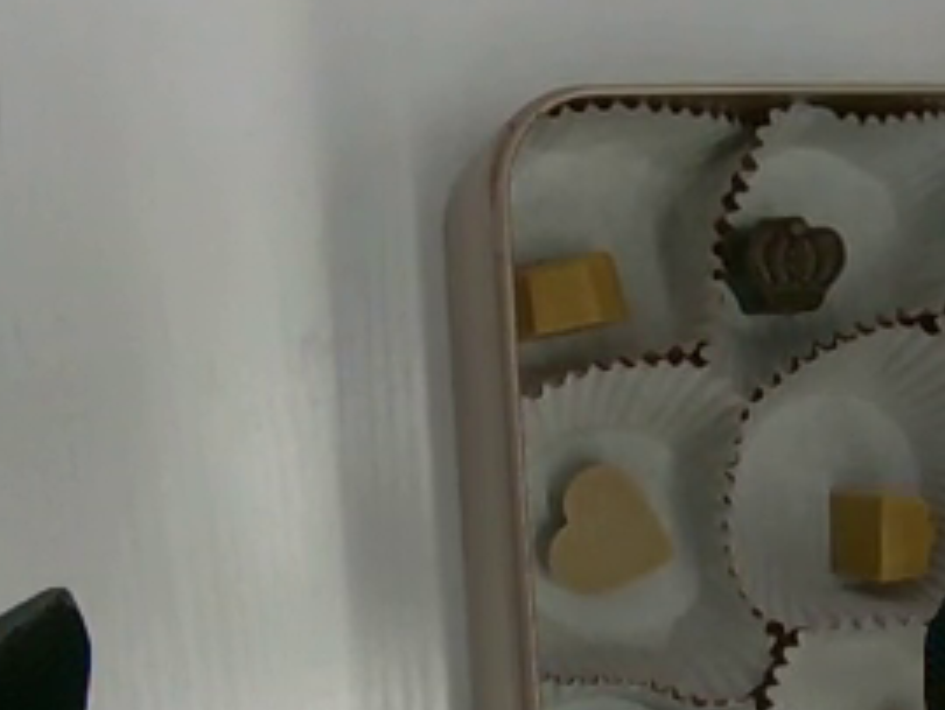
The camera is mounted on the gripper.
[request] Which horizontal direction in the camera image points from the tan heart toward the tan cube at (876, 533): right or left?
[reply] Right.
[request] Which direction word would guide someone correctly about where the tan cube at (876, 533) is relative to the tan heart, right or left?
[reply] Right.
